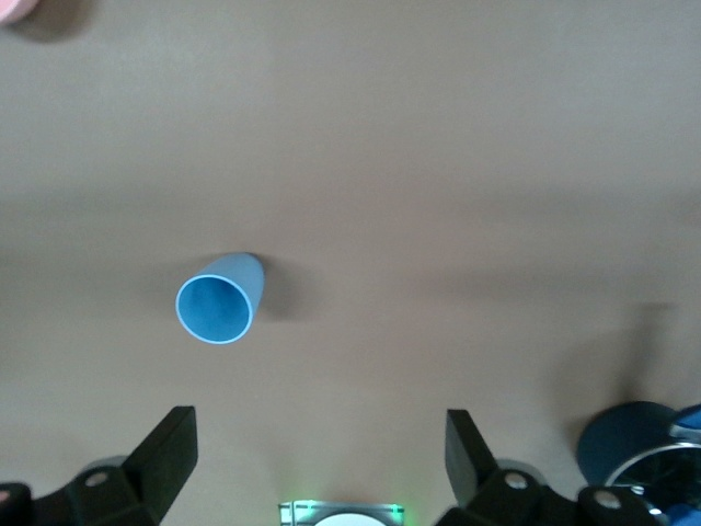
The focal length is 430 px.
Suppose you drive the end effector forward by 0.2 metres. Would you still come up short of the blue cup? (yes/no)
=> yes
How far do I shift left or right to line up with the blue cup? Give it in metres.
=> 0.14 metres to the left
